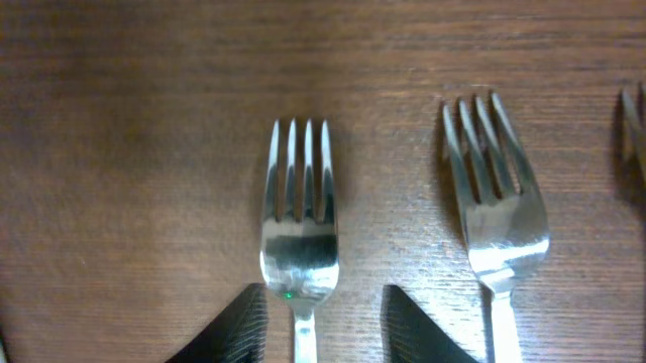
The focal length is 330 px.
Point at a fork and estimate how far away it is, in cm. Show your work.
Location: (503, 217)
Edge pixels: (463, 236), (546, 217)
Span in the image = √((546 - 463)² + (236 - 217)²) = 85 px
Real span ≈ 2.6 cm
Distance = focal length × real span / span in the image = 330 × 2.6 / 85 = 10.1 cm
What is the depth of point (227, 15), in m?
0.107
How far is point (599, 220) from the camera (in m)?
0.120
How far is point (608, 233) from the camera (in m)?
0.121
